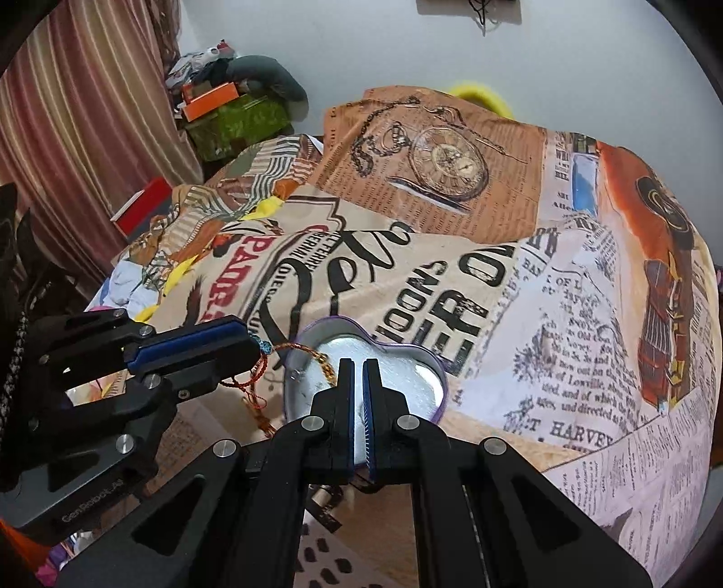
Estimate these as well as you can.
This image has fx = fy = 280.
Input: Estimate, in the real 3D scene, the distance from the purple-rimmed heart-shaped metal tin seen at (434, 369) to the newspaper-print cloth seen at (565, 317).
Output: roughly 12.3 cm
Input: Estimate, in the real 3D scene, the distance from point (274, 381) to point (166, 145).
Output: roughly 170.0 cm
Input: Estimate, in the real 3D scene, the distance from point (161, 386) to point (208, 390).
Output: roughly 2.0 cm
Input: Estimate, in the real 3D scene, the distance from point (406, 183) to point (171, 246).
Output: roughly 62.1 cm
